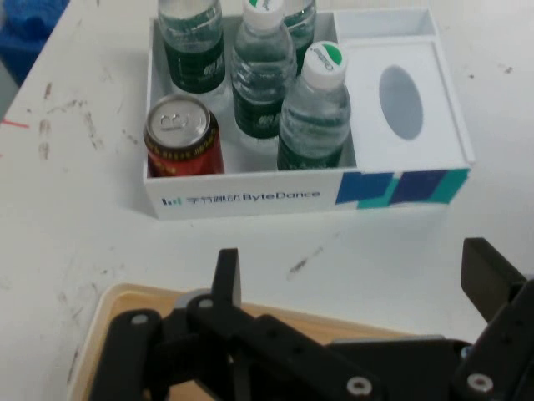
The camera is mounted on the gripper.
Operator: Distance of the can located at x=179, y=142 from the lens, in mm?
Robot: 414 mm.
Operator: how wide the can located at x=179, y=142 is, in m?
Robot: It's about 0.062 m across.
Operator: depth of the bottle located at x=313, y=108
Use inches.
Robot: Maybe 15.4 in.
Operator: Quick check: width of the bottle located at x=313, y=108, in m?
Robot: Around 0.053 m, I'd say.
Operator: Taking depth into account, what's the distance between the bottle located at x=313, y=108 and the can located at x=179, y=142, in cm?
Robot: Roughly 11.2 cm.
